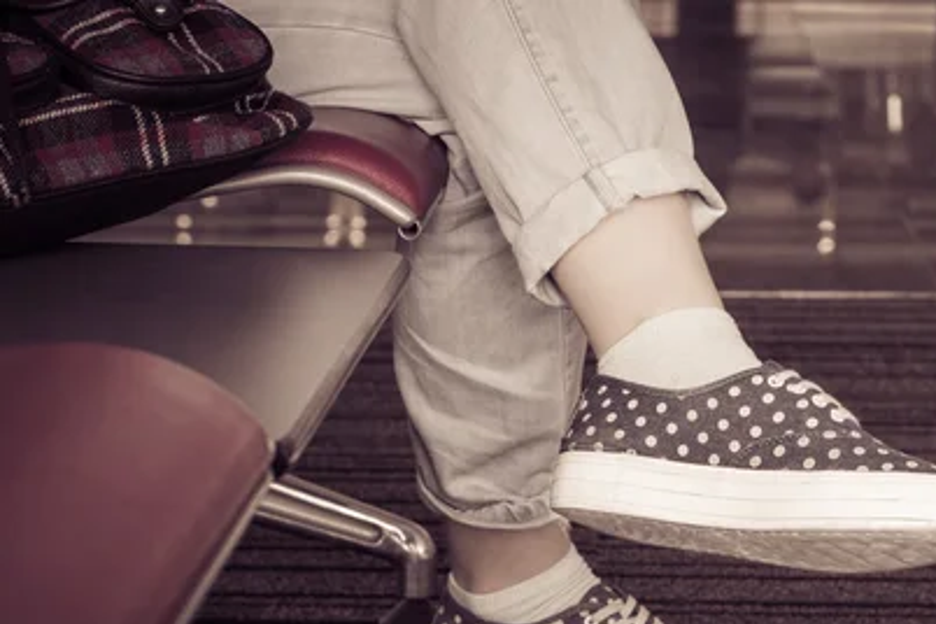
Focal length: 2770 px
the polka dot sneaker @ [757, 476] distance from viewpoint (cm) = 169
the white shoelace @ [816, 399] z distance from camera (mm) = 1707
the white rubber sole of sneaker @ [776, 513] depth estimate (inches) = 66
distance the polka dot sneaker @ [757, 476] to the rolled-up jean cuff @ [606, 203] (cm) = 19
